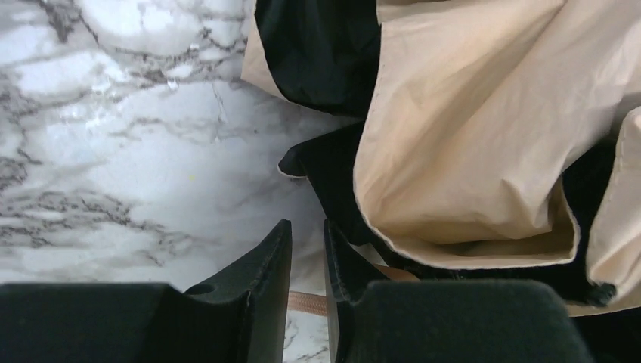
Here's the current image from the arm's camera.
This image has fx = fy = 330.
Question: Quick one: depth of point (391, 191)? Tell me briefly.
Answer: Point (391, 191) lies at roughly 105 millimetres from the camera.

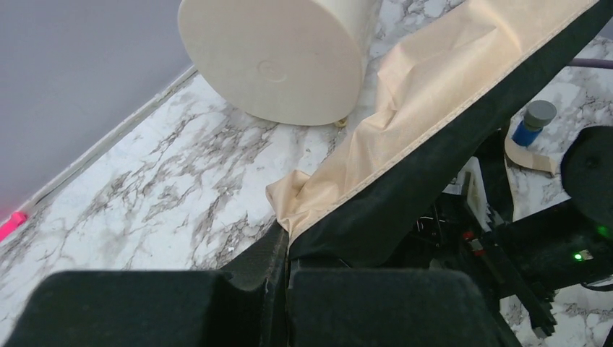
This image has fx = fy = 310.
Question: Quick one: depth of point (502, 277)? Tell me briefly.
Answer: Point (502, 277) lies at roughly 233 millimetres from the camera.

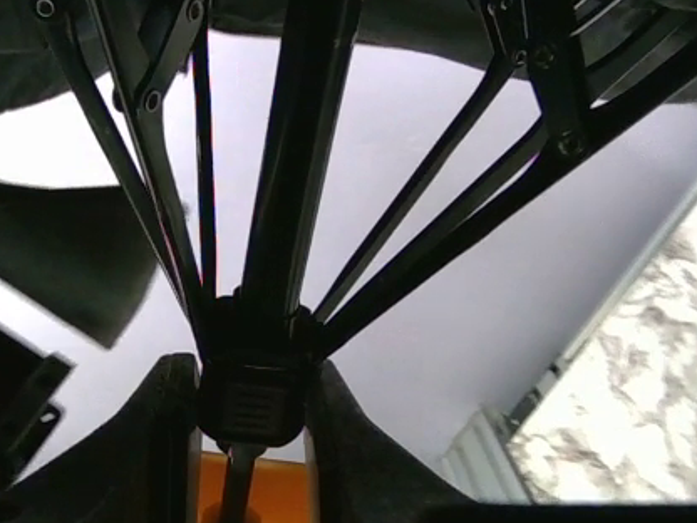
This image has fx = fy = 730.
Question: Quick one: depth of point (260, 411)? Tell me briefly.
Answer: Point (260, 411) lies at roughly 128 millimetres from the camera.

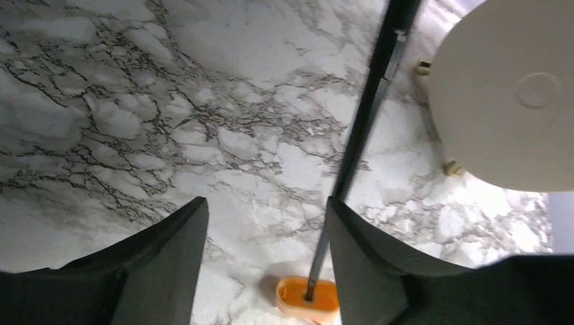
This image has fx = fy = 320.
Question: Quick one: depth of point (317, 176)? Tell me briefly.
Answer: Point (317, 176) lies at roughly 317 millimetres from the camera.

